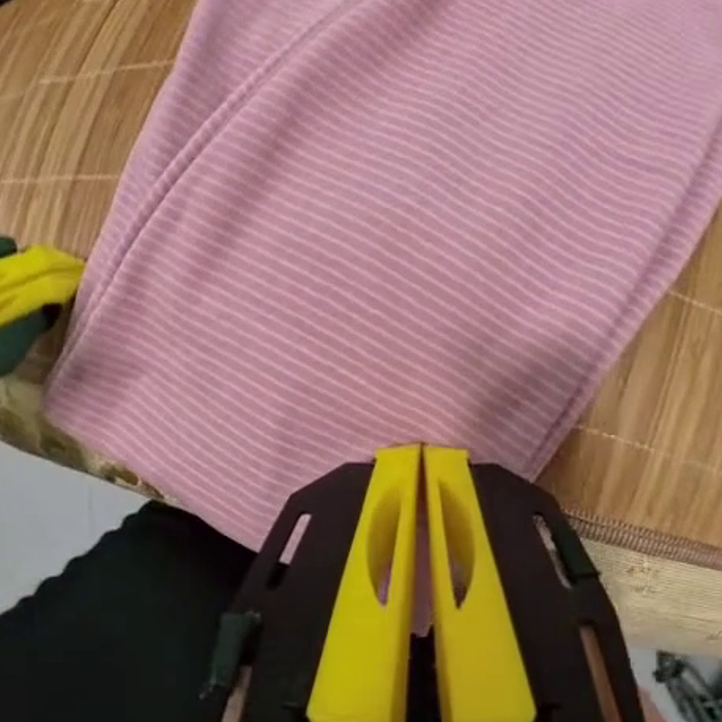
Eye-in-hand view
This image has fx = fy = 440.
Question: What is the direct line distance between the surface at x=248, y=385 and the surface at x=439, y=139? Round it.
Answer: ~11 cm

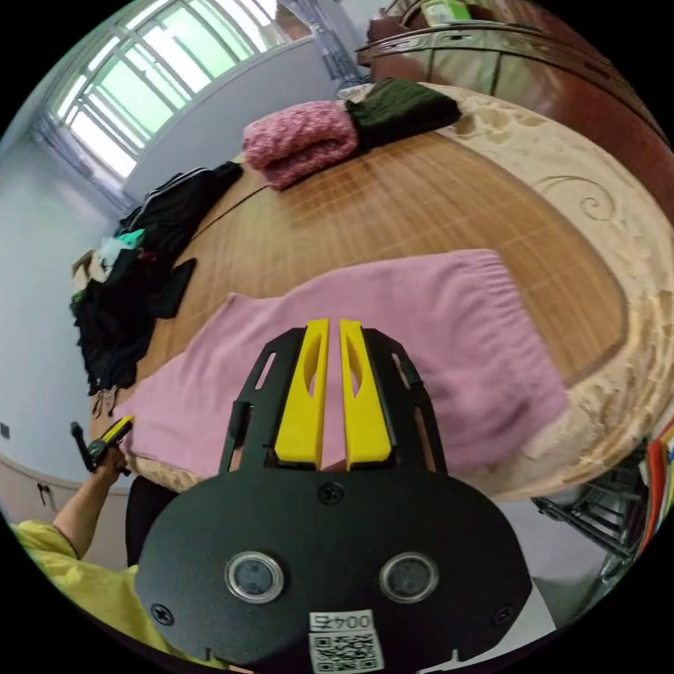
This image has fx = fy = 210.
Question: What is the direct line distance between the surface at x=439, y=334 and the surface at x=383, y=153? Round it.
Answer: ~44 cm

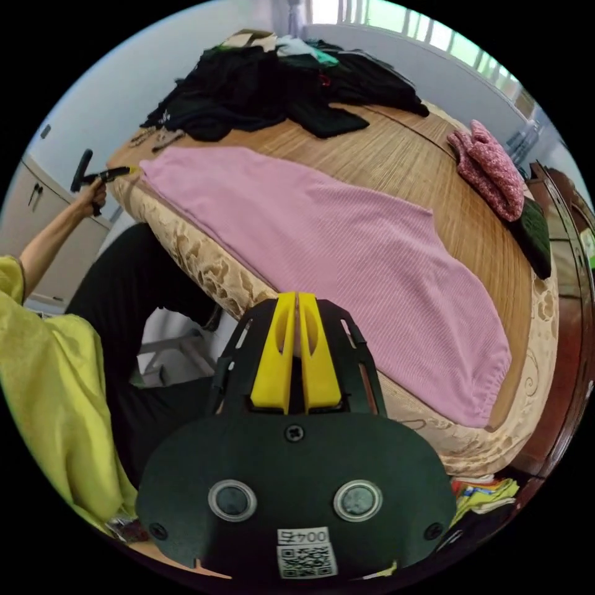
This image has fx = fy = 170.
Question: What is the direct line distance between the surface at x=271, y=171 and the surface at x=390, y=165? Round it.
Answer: ~26 cm

